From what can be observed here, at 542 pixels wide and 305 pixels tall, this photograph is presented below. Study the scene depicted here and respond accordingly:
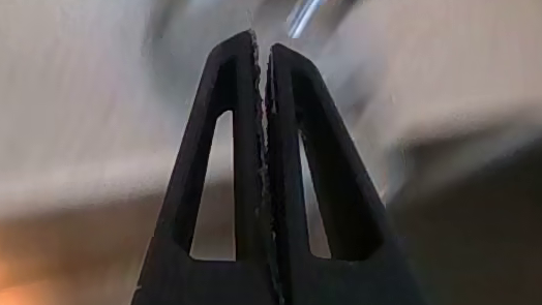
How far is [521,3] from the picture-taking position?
0.486 metres

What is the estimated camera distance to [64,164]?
25.4 centimetres

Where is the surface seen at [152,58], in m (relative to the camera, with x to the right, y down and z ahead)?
(-0.052, -0.042, 0.292)

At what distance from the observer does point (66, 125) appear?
0.850 ft

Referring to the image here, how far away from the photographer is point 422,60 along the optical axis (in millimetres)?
404

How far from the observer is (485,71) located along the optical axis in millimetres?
432

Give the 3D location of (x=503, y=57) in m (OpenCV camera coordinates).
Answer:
(0.148, -0.062, 0.449)

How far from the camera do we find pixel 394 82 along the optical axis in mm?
383

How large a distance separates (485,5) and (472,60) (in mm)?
56

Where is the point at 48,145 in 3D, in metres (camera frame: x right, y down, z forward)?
(-0.086, -0.003, 0.253)

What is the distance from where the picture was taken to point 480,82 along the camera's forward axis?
42.4 cm

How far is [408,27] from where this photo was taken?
410mm

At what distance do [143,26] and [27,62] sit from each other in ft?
0.189

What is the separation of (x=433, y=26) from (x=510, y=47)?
0.213 feet

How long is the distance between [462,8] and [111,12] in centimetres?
25.4

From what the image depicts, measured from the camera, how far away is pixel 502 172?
1.650 feet
